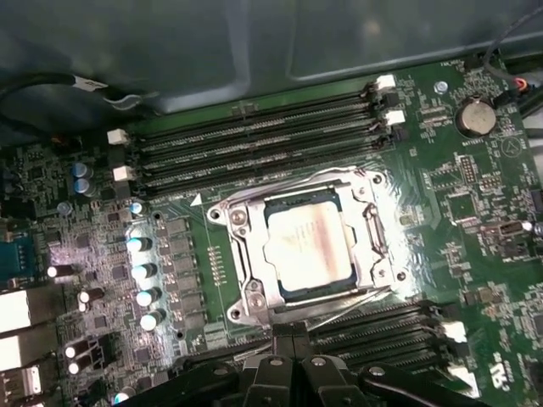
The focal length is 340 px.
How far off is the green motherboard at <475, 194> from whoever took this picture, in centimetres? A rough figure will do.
19 cm.
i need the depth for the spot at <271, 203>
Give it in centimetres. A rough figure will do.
19 cm.
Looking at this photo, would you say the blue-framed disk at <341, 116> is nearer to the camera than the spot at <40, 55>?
Not in view.
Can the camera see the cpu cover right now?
Yes.
